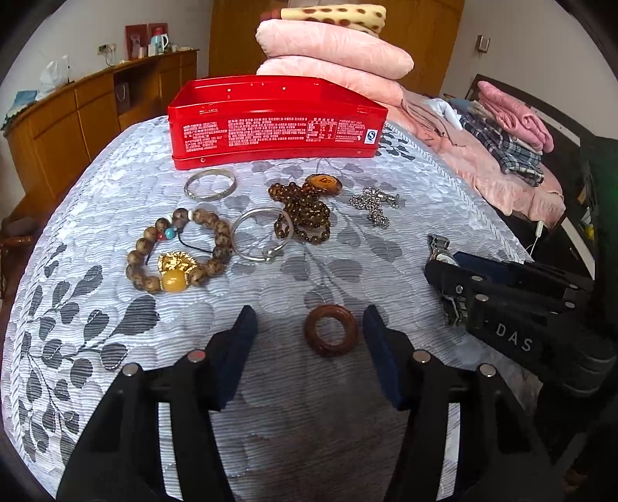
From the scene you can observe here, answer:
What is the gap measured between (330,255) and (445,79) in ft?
12.52

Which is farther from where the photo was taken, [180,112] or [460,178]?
[460,178]

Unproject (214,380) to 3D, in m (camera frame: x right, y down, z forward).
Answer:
(-0.031, 0.040, 0.064)

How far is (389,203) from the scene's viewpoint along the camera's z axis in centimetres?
21.5

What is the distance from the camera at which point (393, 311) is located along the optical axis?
5.48 inches

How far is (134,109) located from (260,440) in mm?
2127

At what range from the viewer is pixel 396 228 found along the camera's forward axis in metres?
0.19

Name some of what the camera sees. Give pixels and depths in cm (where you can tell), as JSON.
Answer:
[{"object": "gold charm", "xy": [178, 255], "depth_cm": 13.6}, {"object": "brown wooden ring", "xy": [331, 335]}, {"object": "open red tin", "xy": [278, 131], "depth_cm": 21.6}, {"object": "amber pendant", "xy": [305, 212], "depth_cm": 17.1}, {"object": "open silver bangle", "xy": [261, 241]}, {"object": "watch", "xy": [438, 247], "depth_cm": 18.0}]

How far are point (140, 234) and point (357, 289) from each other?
0.535ft

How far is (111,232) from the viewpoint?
143 millimetres

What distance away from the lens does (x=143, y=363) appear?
0.09 m

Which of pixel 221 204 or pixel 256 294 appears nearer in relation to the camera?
pixel 256 294

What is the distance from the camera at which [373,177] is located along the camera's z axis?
247 mm

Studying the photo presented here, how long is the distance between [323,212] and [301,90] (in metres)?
0.35

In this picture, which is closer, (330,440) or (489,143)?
(330,440)

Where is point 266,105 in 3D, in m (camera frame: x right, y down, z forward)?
(-0.042, -0.139, 0.190)

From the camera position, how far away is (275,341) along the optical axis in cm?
11.6

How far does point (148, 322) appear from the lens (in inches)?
4.24
